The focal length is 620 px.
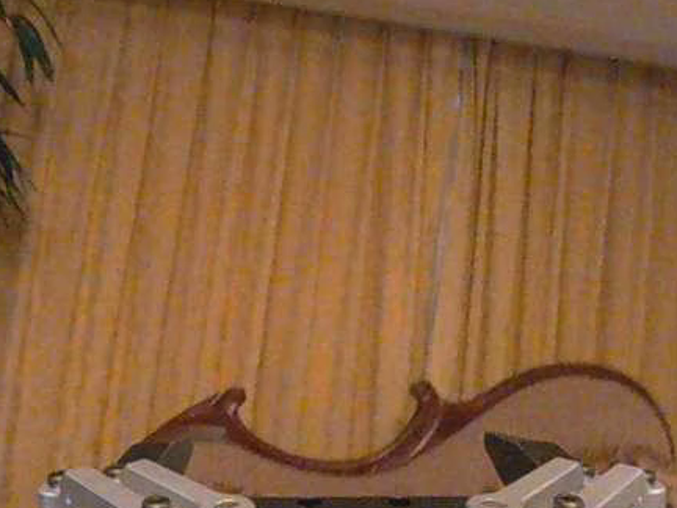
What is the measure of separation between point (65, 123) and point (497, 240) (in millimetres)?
1726

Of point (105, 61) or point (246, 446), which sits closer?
point (246, 446)

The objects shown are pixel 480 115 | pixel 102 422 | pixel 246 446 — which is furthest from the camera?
pixel 480 115

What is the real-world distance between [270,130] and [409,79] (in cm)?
59.6

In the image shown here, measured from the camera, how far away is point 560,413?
1.832m

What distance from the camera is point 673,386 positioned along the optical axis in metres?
2.513

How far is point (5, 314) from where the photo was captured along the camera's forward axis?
218.5 cm

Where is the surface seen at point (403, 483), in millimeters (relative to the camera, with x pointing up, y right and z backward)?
(-664, 188, -1749)

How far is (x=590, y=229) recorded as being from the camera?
8.390ft

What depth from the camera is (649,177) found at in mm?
2623

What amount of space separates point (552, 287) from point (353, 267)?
81.0 cm

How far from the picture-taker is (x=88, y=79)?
7.701 ft

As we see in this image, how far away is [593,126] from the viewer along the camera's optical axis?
2622 mm

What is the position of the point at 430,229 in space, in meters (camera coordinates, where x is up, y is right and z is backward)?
(0.093, 0.355, -2.442)

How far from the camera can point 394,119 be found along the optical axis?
8.152 feet

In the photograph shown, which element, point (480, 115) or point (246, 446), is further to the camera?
point (480, 115)

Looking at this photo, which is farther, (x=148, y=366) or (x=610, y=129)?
(x=610, y=129)

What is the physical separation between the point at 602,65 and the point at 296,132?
1318mm

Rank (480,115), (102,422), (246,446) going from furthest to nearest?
1. (480,115)
2. (102,422)
3. (246,446)

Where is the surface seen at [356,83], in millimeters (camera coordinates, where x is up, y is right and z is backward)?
(667, 68, -2486)

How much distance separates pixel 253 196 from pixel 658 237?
5.457 ft

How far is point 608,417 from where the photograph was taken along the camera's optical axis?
1848mm

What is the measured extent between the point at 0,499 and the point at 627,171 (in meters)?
2.750
